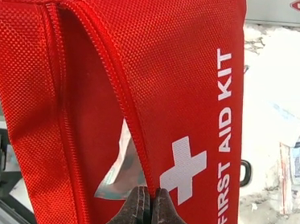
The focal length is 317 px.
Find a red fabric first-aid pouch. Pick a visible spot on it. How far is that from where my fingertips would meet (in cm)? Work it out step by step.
Where the fingertips would meet: at (152, 196), depth ≈ 14.9 cm
Red fabric first-aid pouch: at (170, 80), depth ≈ 13.1 cm
Forward = object depth - fingertip depth = 13.1 - 14.9 = -1.8 cm
Right of the fingertips ≈ 0.8 cm
Down from the fingertips ≈ -5.0 cm
Total distance = √(forward² + right² + down²) = √((-1.8)² + 0.8² + (-5.0)²) = 5.4 cm
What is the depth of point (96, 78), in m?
0.14
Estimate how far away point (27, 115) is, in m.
0.14
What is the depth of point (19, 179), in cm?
49.9
